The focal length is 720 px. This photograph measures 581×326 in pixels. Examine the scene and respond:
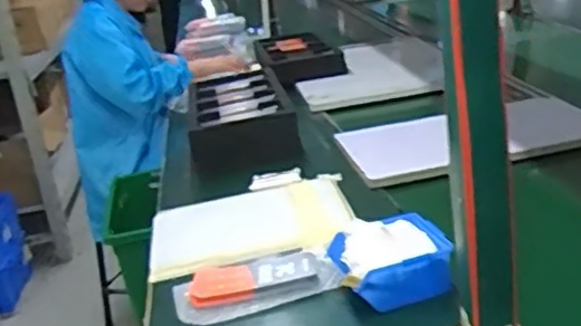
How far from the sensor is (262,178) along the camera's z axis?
53.15 inches

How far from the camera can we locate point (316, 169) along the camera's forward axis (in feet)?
4.504

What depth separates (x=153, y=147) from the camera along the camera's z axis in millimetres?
2122

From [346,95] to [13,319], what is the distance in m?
1.544

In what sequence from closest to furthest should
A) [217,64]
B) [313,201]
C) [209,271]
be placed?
1. [209,271]
2. [313,201]
3. [217,64]

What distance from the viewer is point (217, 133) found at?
4.897 ft

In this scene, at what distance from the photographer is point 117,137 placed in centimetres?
218.1

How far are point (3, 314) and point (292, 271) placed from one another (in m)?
1.977

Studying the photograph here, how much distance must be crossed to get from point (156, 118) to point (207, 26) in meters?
0.838

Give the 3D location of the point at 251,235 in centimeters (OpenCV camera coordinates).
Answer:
(-6.1, 11.5, 116.9)

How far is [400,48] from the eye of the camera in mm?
2235

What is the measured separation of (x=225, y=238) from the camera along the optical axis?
1.178 metres

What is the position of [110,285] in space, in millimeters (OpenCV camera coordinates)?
(-565, 385, 2342)

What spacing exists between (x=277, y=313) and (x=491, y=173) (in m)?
0.368

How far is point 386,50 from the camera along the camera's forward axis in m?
2.253

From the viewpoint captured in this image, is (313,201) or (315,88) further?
(315,88)

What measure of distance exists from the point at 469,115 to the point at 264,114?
922 mm

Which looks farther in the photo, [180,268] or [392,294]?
[180,268]

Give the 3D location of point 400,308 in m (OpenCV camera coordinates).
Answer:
(0.138, 0.183, 0.903)

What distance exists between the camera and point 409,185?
1239 mm

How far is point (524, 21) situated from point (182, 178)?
166.6cm

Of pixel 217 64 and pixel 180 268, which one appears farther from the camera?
pixel 217 64

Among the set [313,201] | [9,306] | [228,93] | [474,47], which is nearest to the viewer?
[474,47]
